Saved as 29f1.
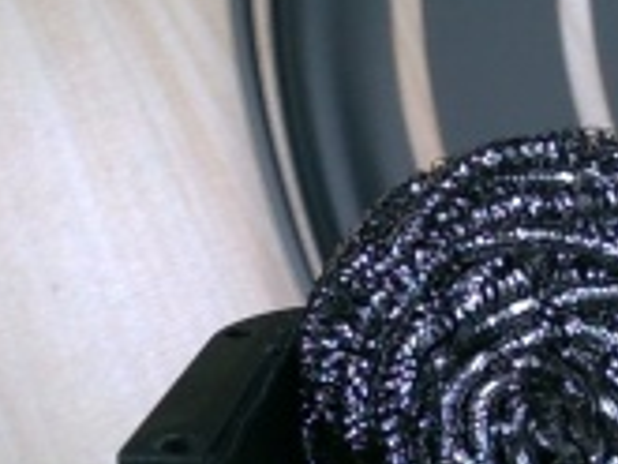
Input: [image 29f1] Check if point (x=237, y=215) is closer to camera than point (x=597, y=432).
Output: nope
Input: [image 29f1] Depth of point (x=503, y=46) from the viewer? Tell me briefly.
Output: Depth: 0.194 metres.
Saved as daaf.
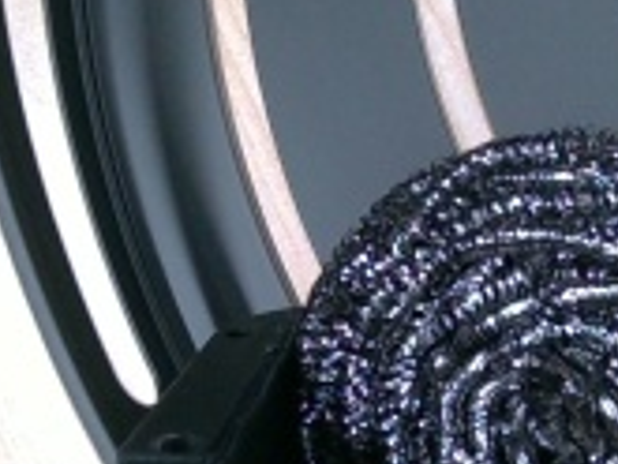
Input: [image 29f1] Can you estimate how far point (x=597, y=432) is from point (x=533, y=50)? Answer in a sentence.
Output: They're about 0.143 metres apart.
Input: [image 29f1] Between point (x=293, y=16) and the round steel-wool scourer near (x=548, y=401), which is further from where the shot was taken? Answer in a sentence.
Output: Point (x=293, y=16) sits farther back.
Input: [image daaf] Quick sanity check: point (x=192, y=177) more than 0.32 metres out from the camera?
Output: nope
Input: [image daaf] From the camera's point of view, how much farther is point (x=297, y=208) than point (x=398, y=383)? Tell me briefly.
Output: by 0.089 metres
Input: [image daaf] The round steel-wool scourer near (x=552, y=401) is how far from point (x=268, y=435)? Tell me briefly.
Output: Straight line: 0.025 metres.
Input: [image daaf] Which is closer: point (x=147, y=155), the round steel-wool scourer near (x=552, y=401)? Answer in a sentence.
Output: It looks like the round steel-wool scourer near (x=552, y=401) is nearer.
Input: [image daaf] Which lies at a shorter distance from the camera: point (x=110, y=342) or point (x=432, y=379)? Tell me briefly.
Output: Point (x=432, y=379), by the look of it.
